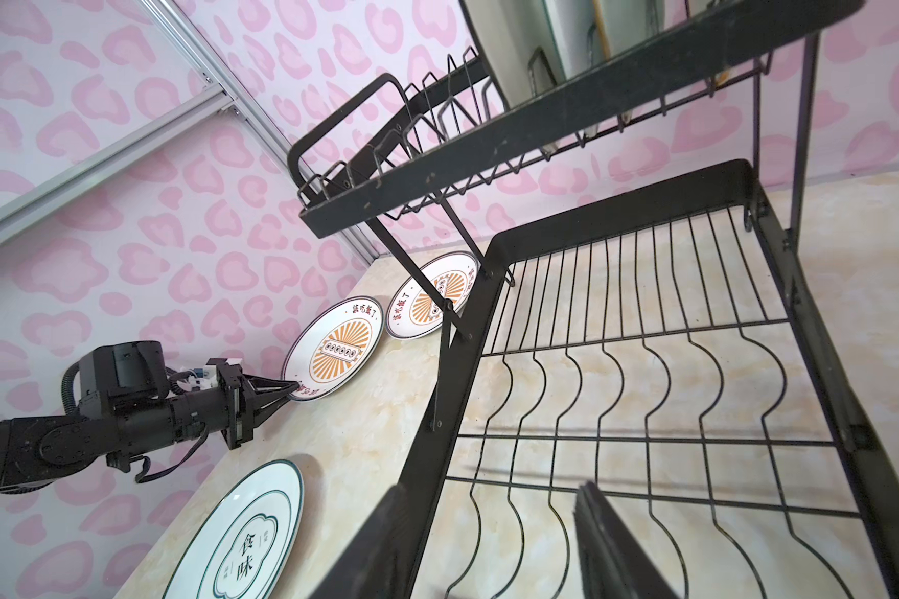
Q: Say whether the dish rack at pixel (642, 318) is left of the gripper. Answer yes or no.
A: no
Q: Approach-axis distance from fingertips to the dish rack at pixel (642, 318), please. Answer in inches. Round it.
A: Estimated 9 inches.
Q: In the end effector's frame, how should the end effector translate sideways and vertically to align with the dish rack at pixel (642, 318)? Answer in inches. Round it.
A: Move the gripper 6 inches to the right and 3 inches down.
